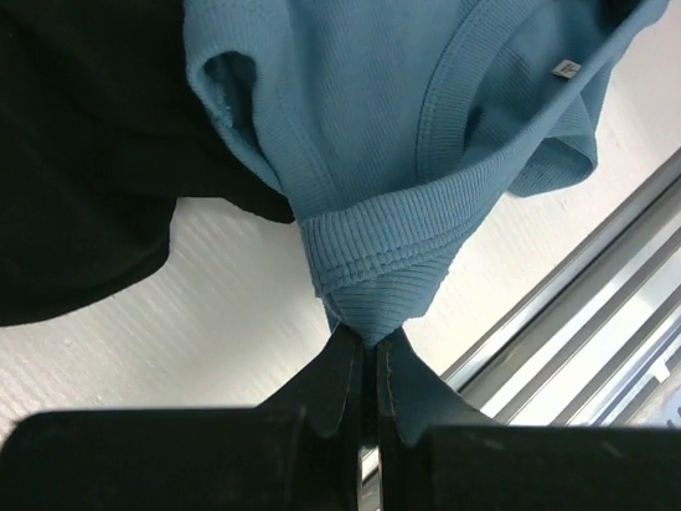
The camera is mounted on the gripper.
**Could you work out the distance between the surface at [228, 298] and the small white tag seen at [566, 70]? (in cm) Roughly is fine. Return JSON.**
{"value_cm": 17}

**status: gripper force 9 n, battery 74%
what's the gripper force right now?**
the gripper force is 9 n.

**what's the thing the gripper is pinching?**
a piece of ribbed fabric, maybe clothing

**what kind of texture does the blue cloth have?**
fine ribbed lines

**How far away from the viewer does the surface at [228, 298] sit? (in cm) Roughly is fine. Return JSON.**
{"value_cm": 20}

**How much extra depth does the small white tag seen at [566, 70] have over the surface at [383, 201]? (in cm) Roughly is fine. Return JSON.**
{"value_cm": 8}

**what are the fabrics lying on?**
they're lying on a pale, whitish surface with faint lines on it.

